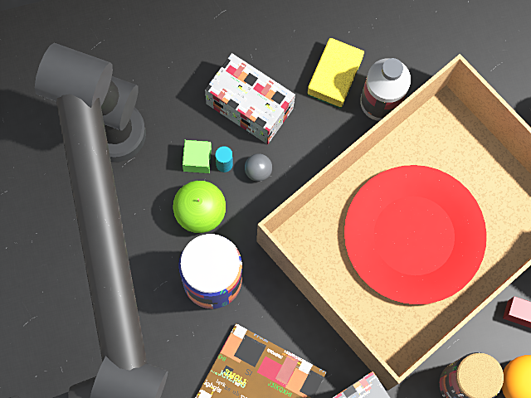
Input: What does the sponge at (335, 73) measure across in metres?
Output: 0.06
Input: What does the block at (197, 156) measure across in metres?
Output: 0.04
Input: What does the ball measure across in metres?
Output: 0.04
